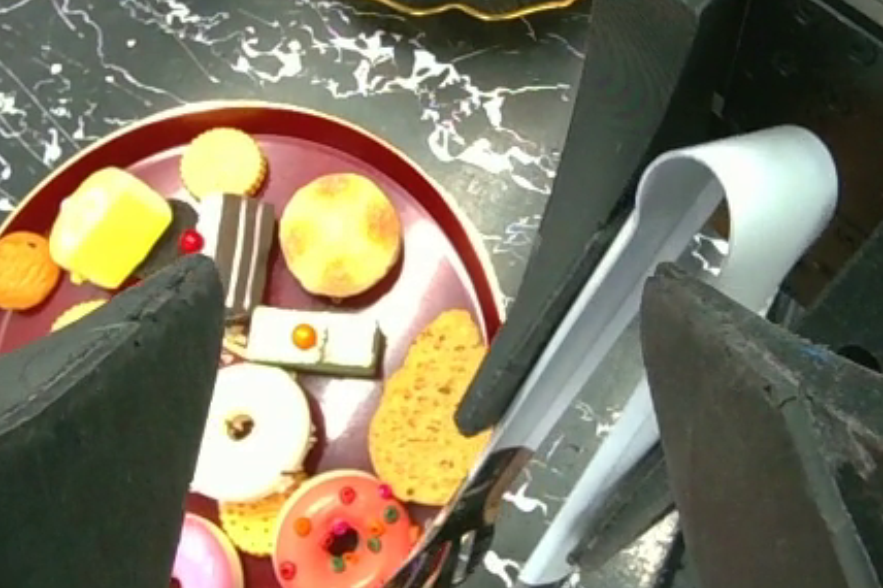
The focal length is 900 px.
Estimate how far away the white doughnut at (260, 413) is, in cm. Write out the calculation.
Actual size ~ 6.3 cm
Edges: (243, 499), (273, 369)
Size in pixels = sqrt((273 - 243)**2 + (499 - 369)**2) = 133 px
Distance from the camera = focal length * actual size / size in pixels = 900 * 6.3 / 133 = 42.6 cm
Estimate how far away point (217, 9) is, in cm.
56.6
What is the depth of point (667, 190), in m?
0.149
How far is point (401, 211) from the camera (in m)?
0.512
